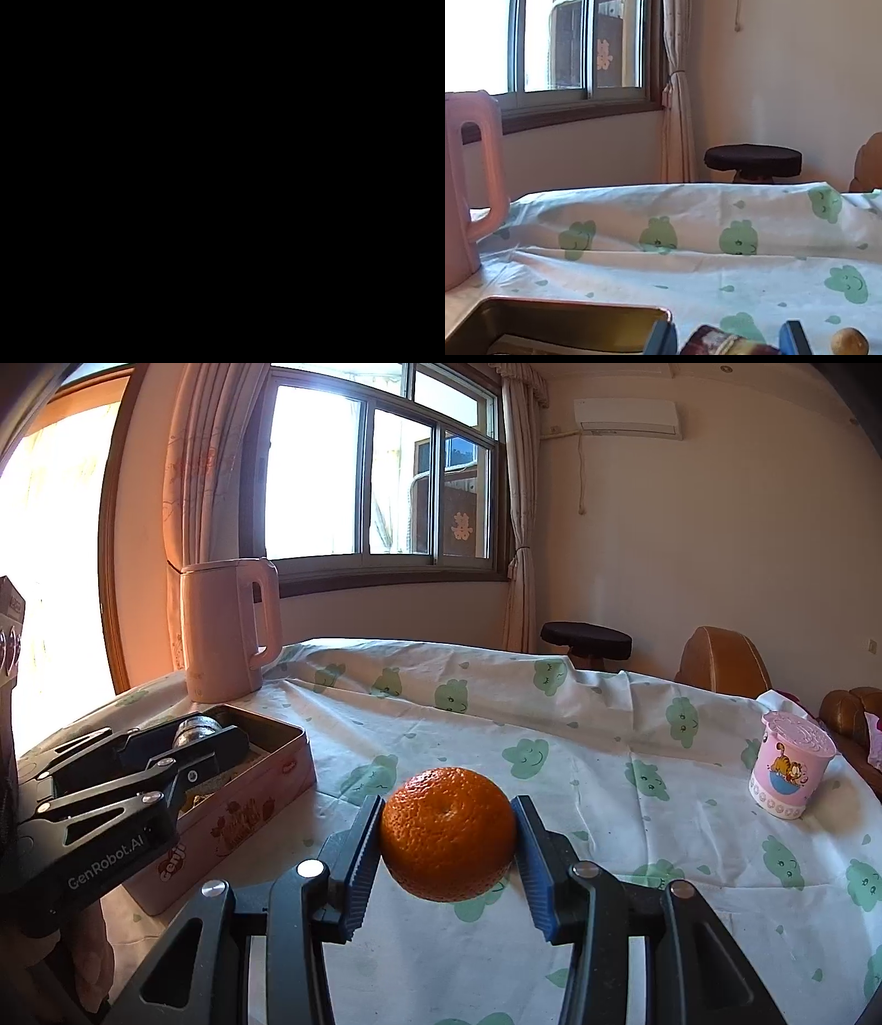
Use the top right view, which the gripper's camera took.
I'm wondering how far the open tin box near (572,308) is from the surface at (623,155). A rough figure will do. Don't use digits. six feet
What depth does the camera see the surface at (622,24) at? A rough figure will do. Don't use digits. seven feet
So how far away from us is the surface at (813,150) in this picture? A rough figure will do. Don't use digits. eight feet
